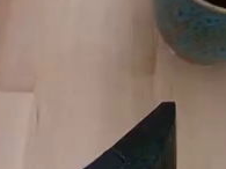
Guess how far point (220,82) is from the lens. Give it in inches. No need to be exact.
about 12 in
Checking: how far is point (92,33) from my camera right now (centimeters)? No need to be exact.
about 33 cm
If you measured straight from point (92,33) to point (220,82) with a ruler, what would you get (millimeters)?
about 117 mm
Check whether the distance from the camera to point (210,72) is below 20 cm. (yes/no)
no
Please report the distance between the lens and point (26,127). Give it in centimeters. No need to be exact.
about 30 cm
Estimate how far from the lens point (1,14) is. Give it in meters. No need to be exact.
about 0.34 m
